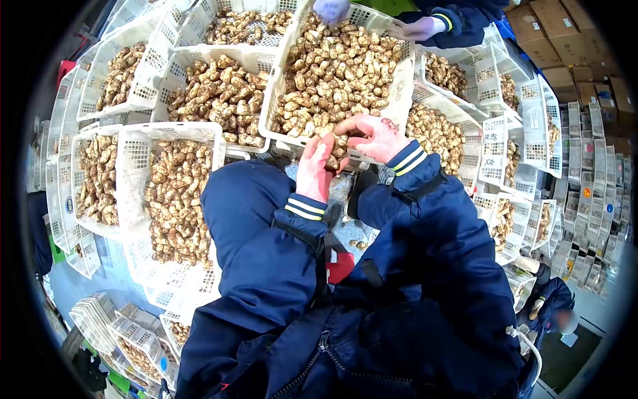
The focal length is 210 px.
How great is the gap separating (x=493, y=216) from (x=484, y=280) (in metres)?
0.62

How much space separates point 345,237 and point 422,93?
0.69 meters

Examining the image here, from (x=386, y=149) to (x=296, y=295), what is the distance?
26.4 centimetres

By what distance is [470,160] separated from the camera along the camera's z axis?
0.82 metres

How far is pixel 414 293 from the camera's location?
40.3 cm

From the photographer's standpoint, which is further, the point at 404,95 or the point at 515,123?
the point at 515,123

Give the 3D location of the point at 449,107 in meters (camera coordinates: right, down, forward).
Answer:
(0.500, -0.398, 0.721)

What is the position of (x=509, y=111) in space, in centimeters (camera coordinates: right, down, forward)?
(75.5, -37.9, 57.5)

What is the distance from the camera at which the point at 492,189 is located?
2.717ft

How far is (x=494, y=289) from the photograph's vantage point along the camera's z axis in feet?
0.65

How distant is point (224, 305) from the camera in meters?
0.24

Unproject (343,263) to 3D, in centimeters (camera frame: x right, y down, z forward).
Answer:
(4.0, 26.1, 81.2)

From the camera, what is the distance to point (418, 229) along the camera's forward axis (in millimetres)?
343

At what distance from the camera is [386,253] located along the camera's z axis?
0.45 m

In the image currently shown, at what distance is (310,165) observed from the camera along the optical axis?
338 mm

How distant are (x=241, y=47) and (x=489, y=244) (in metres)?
0.85

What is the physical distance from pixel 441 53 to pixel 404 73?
0.61 m

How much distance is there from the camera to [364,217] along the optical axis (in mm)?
656

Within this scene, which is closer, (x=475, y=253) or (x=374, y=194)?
(x=475, y=253)

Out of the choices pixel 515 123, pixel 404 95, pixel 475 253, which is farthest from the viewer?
pixel 515 123

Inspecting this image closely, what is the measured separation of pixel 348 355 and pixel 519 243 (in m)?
1.29

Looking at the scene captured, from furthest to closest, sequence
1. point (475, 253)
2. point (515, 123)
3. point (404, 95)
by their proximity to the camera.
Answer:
point (515, 123) > point (404, 95) > point (475, 253)
